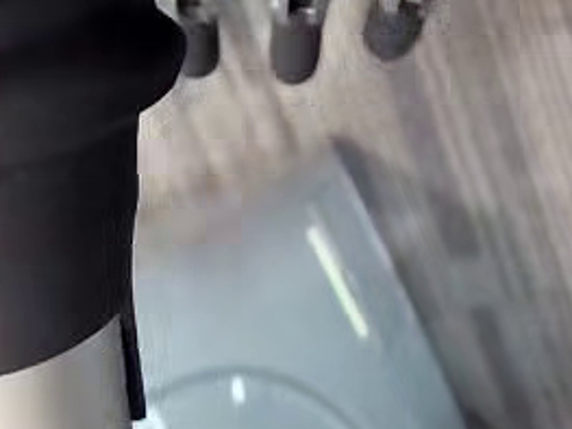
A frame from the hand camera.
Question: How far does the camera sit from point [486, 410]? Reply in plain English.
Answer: 651mm, roughly.

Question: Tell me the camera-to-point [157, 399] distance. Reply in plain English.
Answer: Around 297mm.

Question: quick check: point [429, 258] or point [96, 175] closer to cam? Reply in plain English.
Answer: Closer: point [96, 175]

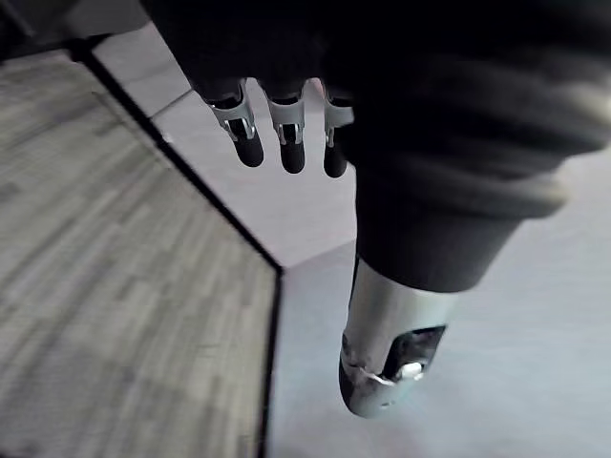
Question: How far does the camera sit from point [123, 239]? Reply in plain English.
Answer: 784mm, roughly.

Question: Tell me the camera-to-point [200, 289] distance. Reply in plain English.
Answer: Around 956mm.

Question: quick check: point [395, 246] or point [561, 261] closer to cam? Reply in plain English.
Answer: Closer: point [395, 246]

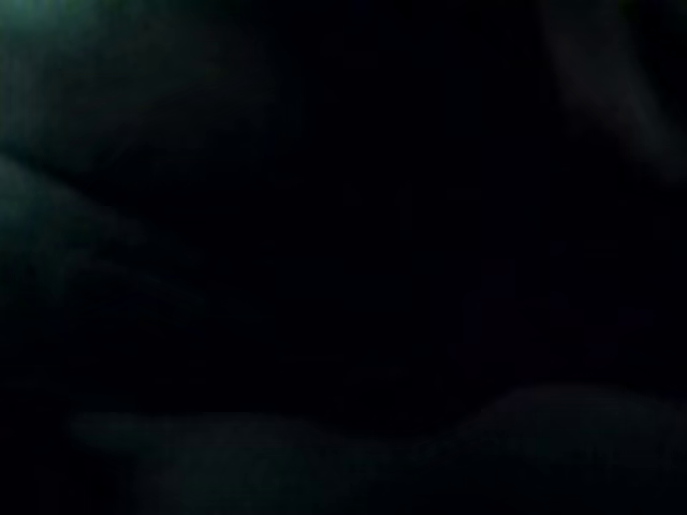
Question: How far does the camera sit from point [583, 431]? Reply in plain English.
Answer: 49mm, roughly.

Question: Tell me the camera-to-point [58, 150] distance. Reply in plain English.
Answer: Around 57mm.

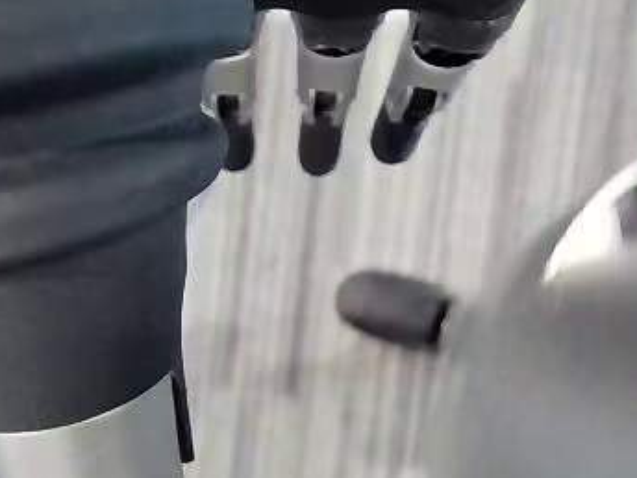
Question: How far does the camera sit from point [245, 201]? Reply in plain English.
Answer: 600mm, roughly.

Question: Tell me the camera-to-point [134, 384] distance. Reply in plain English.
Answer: Around 61mm.

